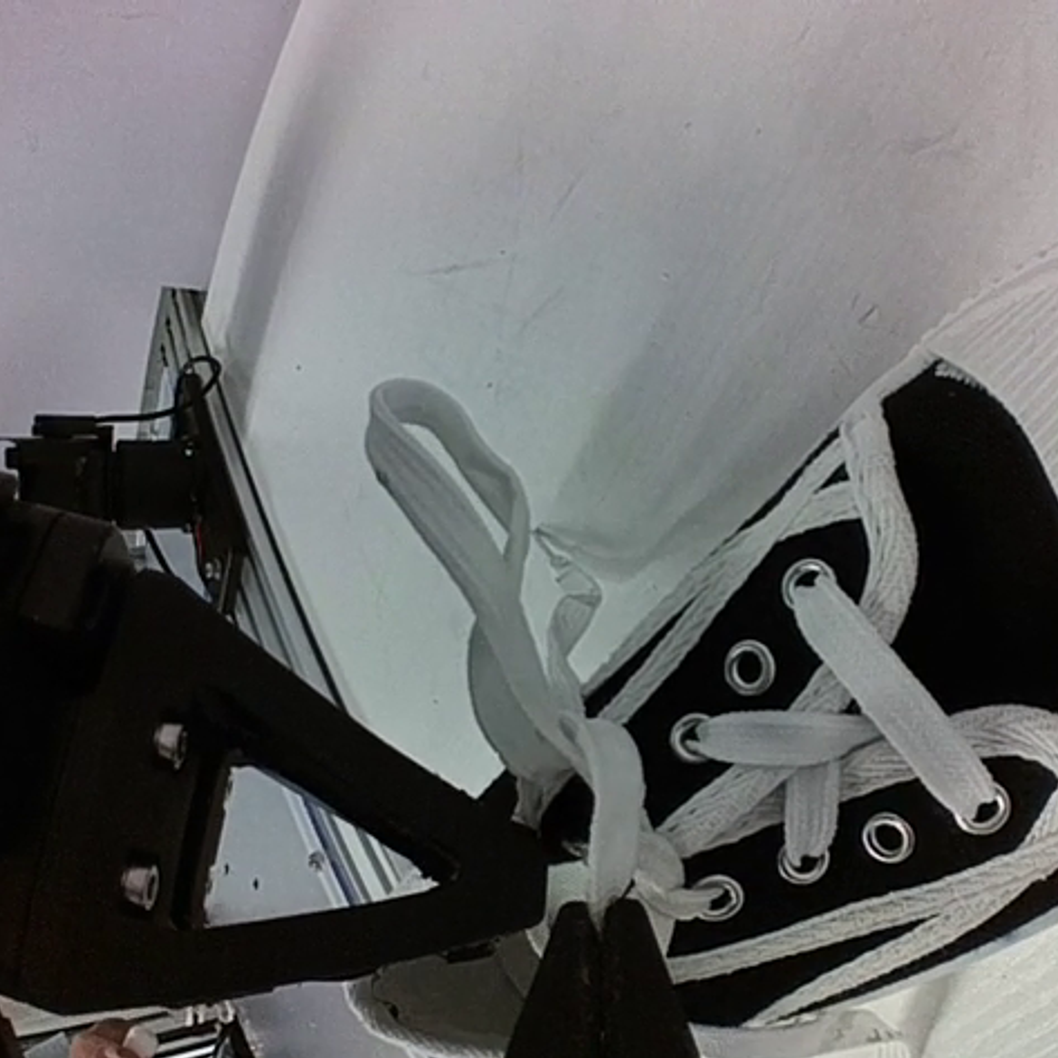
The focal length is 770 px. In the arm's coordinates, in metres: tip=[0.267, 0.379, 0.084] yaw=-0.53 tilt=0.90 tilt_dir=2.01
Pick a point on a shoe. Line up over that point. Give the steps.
Shoe: pixel (1003, 654)
Spot straight below the gripper: (754, 859)
Error right in the image ≈ 0.034 m
Error up in the image ≈ 0.035 m
Image right, in the arm's axes = (cos(yaw), sin(yaw)) = (cos(-0.53), sin(-0.53)) = (0.863, -0.506)
Image up, in the arm's axes = (-sin(yaw), cos(yaw)) = (0.506, 0.863)
Move = error right * image right + error up * image up = 0.034 * (0.863, -0.506) + 0.035 * (0.506, 0.863) = (0.047, 0.013) m
Target = tip + move = (0.267, 0.379) + (0.047, 0.013) = (0.314, 0.392) m
Length of the move = sqrt(0.047^2 + 0.013^2) = 0.049 m
Lined up already (within 0.02 m)? 0.049 >= 0.02, so no
